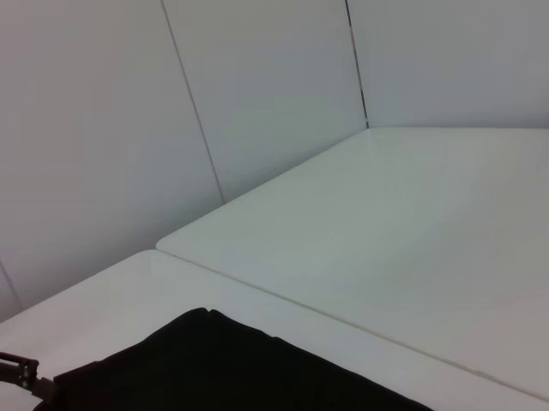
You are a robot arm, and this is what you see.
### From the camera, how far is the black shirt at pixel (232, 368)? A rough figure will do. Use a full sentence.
The black shirt at pixel (232, 368) sits 50 centimeters from the camera.

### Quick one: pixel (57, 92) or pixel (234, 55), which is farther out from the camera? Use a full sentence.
Out of pixel (234, 55) and pixel (57, 92), the one further from the camera is pixel (234, 55).

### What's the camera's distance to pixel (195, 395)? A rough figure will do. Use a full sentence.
The depth at pixel (195, 395) is 48 centimeters.

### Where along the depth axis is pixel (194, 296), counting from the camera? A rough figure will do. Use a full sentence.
From the viewpoint of this photo, pixel (194, 296) is 67 centimeters away.

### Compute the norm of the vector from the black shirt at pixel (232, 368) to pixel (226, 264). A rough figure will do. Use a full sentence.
A straight line from the black shirt at pixel (232, 368) to pixel (226, 264) would be 24 centimeters long.

